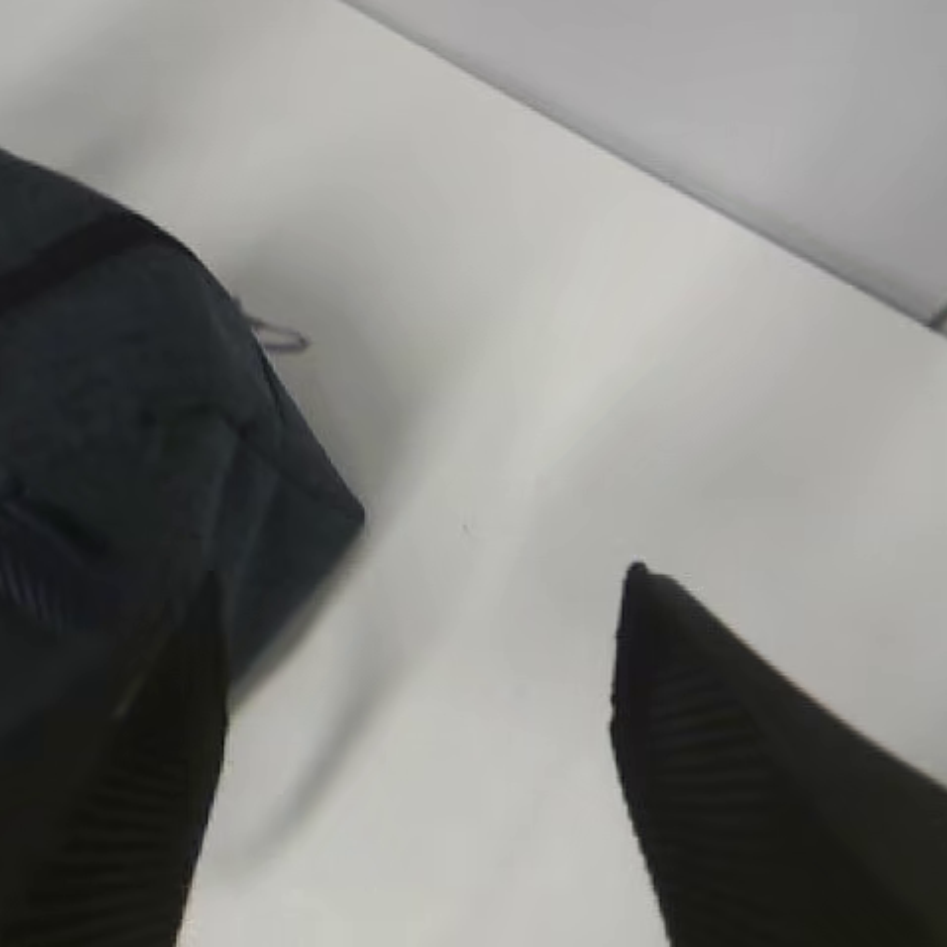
Prompt: Q: how far are the fingertips from the bag at (8,415)?
Options: 5 in | 1 in | 3 in | 2 in
Response: 5 in

